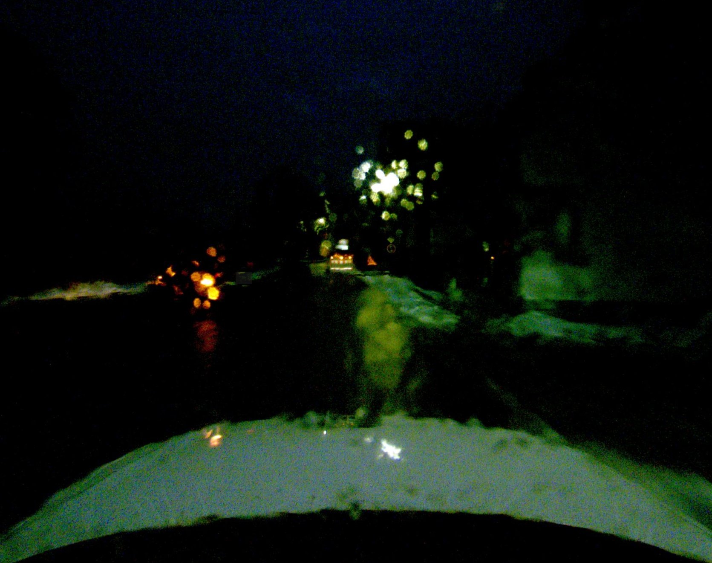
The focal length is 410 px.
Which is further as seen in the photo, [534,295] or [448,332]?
[534,295]

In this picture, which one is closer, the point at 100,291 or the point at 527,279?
the point at 527,279

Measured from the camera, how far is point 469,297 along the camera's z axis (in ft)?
50.7

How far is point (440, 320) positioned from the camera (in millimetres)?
9755

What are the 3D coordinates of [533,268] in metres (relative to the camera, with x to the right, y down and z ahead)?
(4.36, -0.31, 10.29)

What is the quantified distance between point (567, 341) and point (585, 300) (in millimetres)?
2966

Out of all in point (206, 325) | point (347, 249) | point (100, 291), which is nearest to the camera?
point (206, 325)

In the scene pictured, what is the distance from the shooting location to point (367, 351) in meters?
7.10

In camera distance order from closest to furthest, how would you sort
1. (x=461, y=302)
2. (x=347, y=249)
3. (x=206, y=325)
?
(x=206, y=325)
(x=461, y=302)
(x=347, y=249)

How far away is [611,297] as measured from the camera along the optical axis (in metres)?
10.1

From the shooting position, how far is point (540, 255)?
1024 centimetres

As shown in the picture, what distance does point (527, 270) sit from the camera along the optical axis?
1028 cm

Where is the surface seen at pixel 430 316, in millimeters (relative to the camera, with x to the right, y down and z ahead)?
(1787, 818, 9939)

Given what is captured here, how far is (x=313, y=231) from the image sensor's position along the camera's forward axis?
1504 inches

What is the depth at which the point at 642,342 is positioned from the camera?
26.8 ft

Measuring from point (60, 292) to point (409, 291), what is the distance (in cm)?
1895

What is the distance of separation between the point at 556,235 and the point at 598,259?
3.70 ft

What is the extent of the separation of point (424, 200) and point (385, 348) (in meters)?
27.8

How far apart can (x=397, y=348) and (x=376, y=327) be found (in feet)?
6.59

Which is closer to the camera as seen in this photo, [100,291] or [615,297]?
[615,297]

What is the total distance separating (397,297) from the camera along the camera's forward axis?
14.9m

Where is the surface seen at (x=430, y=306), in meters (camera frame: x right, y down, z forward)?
(2.08, 0.69, 11.67)

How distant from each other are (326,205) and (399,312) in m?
27.7
